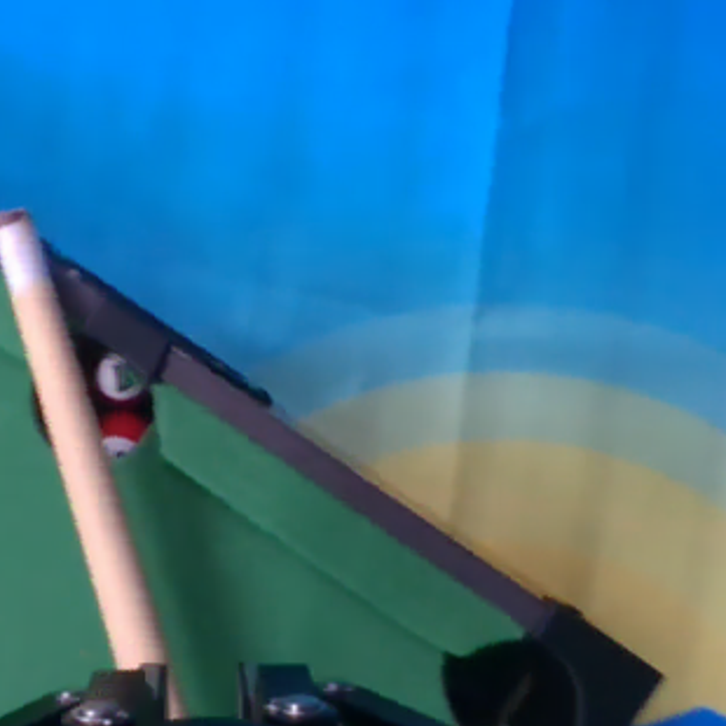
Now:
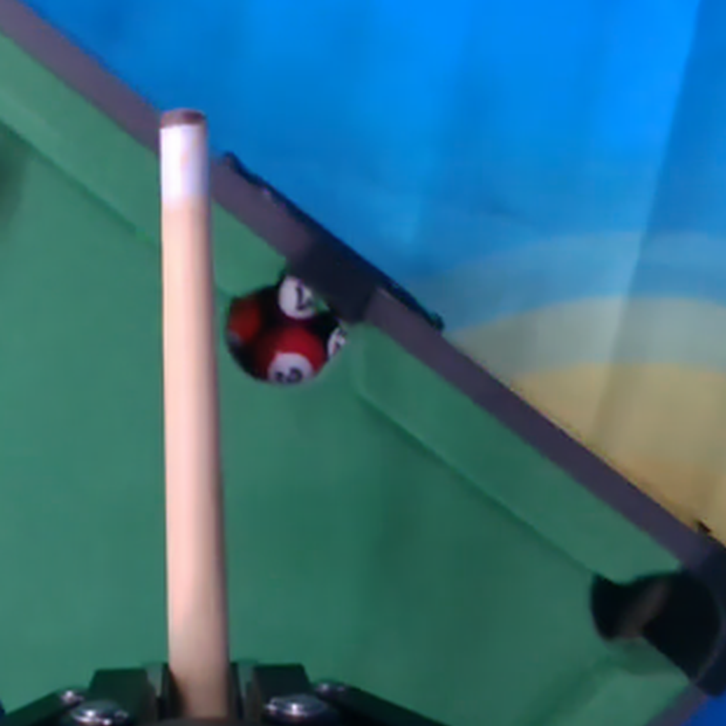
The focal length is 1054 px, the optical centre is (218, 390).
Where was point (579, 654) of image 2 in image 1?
out of view
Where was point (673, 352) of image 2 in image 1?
[523, 428]
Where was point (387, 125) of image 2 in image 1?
[210, 213]
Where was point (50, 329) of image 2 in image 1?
out of view
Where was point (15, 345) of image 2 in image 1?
out of view
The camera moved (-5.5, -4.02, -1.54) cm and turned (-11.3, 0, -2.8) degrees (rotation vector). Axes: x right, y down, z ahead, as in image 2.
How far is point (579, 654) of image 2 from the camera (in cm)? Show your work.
Same point in image 1: out of view, so can't triangulate
Estimated depth ≈ 34.4 cm
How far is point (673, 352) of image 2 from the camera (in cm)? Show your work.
Same point in image 1: (523, 428)
Lens distortion: small
Without the rotation = (523, 428) rotated by (11.3, 0, 2.8) degrees = (529, 234)
Parallax in x = 529 − 673 = -144 px
Pixels from centre = 529 − 218 = 311 px
Depth = (focal length × move right − pixels from centre × move ahead) / parallax = (1054 × (-5.5) − 311 × (-1.54)) / (-144) = (-5797 − (-478.94)) / (-144) = -5318.06 / (-144) = 36.9 cm
